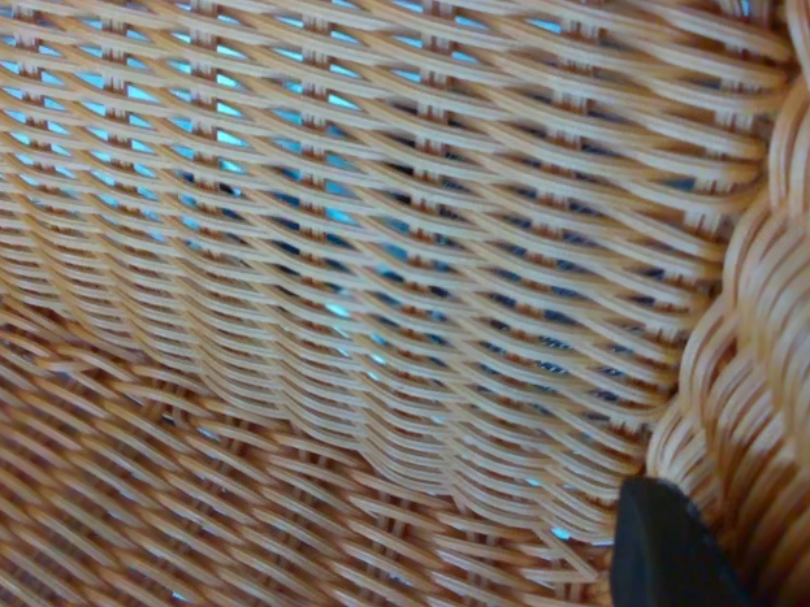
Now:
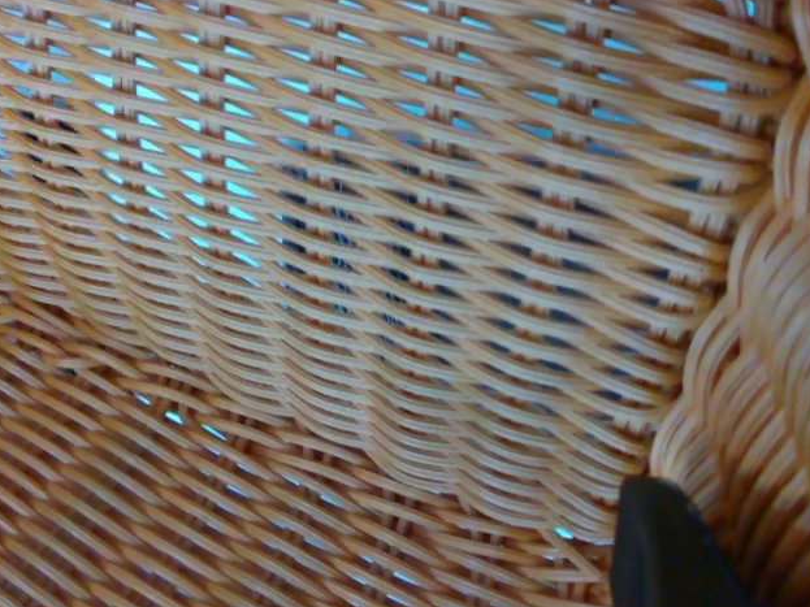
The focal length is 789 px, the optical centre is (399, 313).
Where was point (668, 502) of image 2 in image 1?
on the gripper
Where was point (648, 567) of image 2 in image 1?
on the gripper
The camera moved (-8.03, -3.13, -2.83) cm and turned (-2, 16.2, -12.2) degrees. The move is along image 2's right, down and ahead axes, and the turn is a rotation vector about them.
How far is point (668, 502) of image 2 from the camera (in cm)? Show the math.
Same point in image 1: it moves with the camera, so can't triangulate
Estimated depth ≈ 11.0 cm
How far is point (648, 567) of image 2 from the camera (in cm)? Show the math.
Same point in image 1: it moves with the camera, so can't triangulate
Estimated depth ≈ 9.7 cm
